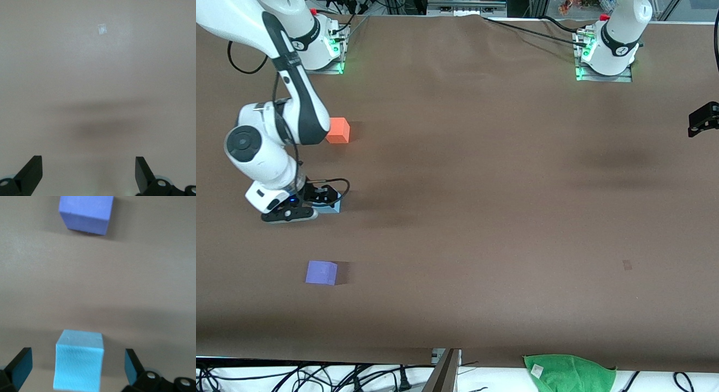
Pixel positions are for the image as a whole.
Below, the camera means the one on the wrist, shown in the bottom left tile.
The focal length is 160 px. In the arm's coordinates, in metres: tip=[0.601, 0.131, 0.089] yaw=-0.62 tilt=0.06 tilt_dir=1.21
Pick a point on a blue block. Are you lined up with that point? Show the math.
Blue block: pixel (78, 366)
Where the gripper would land: (83, 328)
Offset right in the image ≈ -0.006 m
Offset up in the image ≈ -0.030 m
Image right, in the arm's axes = (cos(yaw), sin(yaw)) = (cos(-0.62), sin(-0.62)) = (0.814, -0.581)
Image up, in the arm's axes = (-sin(yaw), cos(yaw)) = (0.581, 0.814)
Move = offset right × image right + offset up × image up = -0.006 × (0.814, -0.581) + (-0.030) × (0.581, 0.814) = (-0.022, -0.021) m
Target = tip + move = (0.601, 0.131) + (-0.022, -0.021) = (0.579, 0.110) m
Length of the move = √((-0.022)² + (-0.021)²) = 0.030 m
Lined up (within 0.02 m)? 0.030 ≥ 0.02, so no
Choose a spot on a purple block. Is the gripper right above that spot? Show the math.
Purple block: pixel (86, 213)
Where the gripper would land: (83, 328)
Offset right in the image ≈ 0.007 m
Offset up in the image ≈ 0.151 m
Image right, in the arm's axes = (cos(yaw), sin(yaw)) = (cos(-0.62), sin(-0.62)) = (0.814, -0.581)
Image up, in the arm's axes = (-sin(yaw), cos(yaw)) = (0.581, 0.814)
Move = offset right × image right + offset up × image up = 0.007 × (0.814, -0.581) + 0.151 × (0.581, 0.814) = (0.093, 0.119) m
Target = tip + move = (0.601, 0.131) + (0.093, 0.119) = (0.694, 0.250) m
Length of the move = √(0.093² + 0.119²) = 0.151 m
Lined up (within 0.02 m)? 0.151 ≥ 0.02, so no
